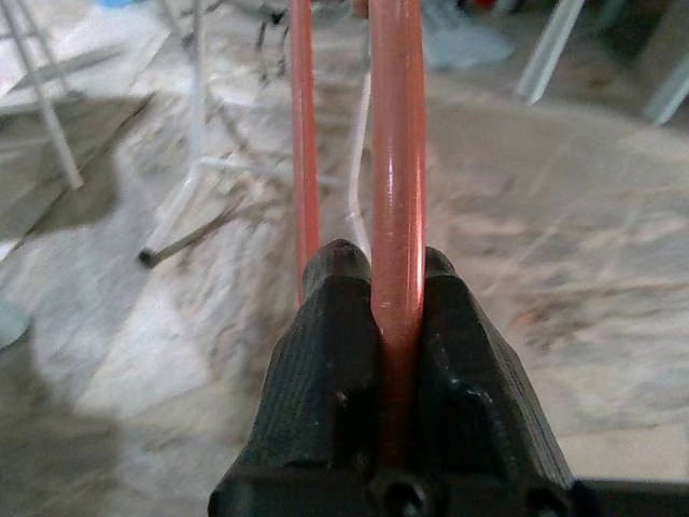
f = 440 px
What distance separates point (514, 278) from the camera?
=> 96.2cm
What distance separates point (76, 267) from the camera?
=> 90.4cm
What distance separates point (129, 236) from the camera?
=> 95.8cm
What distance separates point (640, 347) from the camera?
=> 90.1cm
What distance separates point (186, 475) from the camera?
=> 71.8cm
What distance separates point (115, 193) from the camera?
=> 102.3cm
